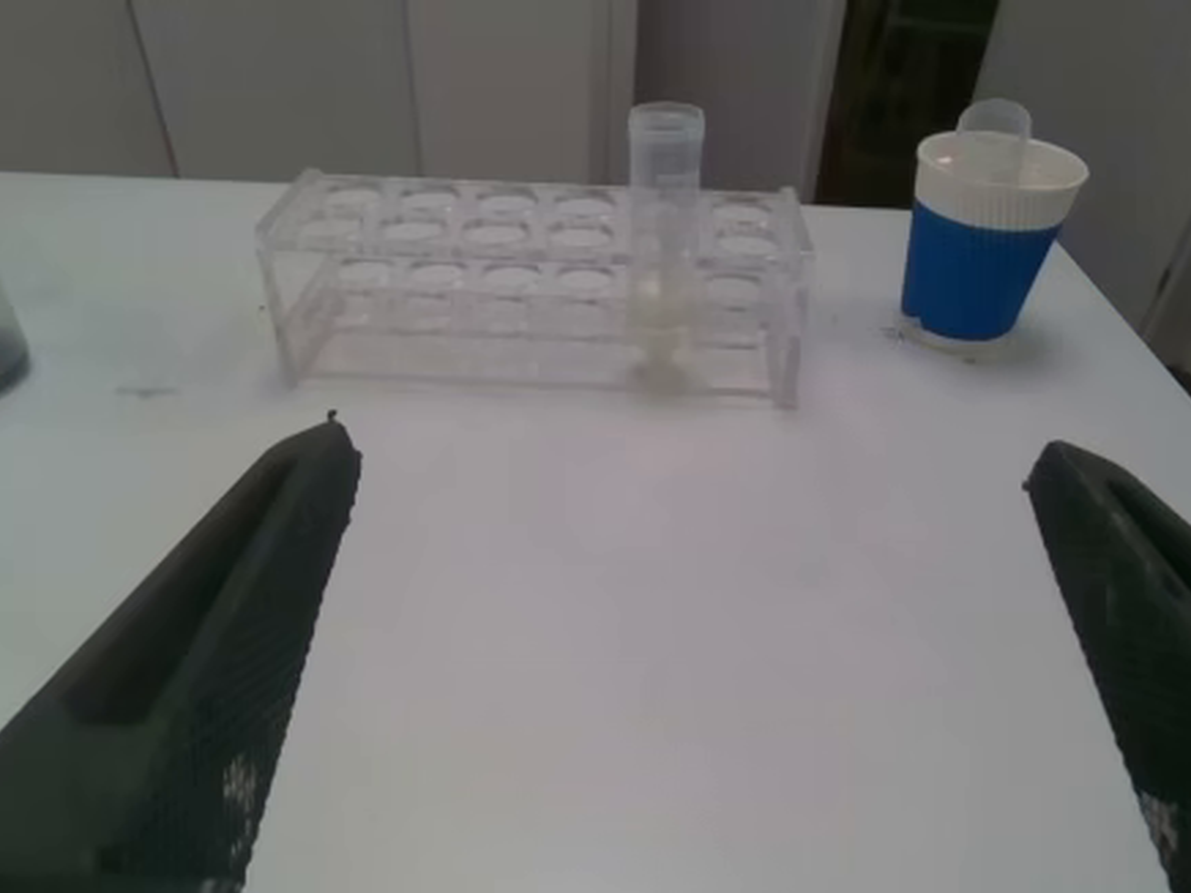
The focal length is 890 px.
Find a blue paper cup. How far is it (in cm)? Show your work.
Pixel: (987, 219)
Edges: (909, 232), (1048, 248)
Size in pixels = √((1048 - 909)² + (248 - 232)²) = 140 px
Physical size ≈ 6.4 cm
Depth = focal length × physical size / size in pixels = 890 × 6.4 / 140 = 40.7 cm
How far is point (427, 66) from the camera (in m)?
1.262
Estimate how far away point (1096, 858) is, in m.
0.247
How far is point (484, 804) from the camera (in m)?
0.255
